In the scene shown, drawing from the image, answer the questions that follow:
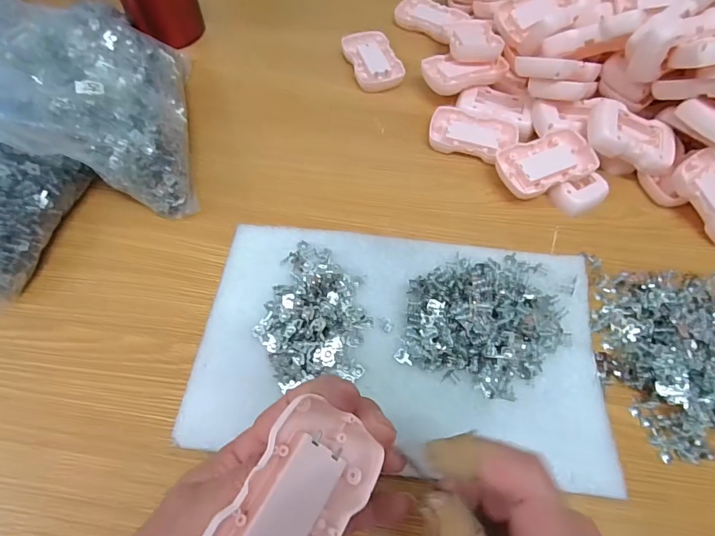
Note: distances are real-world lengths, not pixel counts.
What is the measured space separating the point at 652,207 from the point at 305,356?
1.198 ft

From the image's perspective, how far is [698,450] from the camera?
1.001ft

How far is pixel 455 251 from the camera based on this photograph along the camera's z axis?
0.370 meters

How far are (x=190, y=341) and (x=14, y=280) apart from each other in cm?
15.1

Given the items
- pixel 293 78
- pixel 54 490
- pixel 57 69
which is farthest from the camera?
pixel 293 78

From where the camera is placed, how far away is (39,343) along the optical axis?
1.068ft

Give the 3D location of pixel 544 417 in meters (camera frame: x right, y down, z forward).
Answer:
(0.135, 0.107, 0.308)

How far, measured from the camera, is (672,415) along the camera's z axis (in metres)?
0.317

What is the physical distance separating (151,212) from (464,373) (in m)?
0.308

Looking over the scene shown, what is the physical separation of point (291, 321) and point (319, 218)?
0.362 feet

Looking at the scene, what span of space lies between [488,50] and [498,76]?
29 millimetres

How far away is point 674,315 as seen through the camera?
1.126 feet

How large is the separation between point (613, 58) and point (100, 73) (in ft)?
1.645

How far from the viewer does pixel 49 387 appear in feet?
1.022

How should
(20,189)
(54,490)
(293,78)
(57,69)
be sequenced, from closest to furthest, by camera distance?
(54,490) → (20,189) → (57,69) → (293,78)

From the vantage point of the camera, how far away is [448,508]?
188 mm

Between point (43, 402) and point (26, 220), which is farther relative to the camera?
point (26, 220)

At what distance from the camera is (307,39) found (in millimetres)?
510

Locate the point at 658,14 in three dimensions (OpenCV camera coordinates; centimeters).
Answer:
(26.7, -22.5, 37.8)

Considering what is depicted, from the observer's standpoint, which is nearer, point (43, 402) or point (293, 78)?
point (43, 402)

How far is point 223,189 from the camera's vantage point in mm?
401

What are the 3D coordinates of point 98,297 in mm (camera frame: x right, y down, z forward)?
(-215, 25, 349)

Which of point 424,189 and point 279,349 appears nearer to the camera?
point 279,349
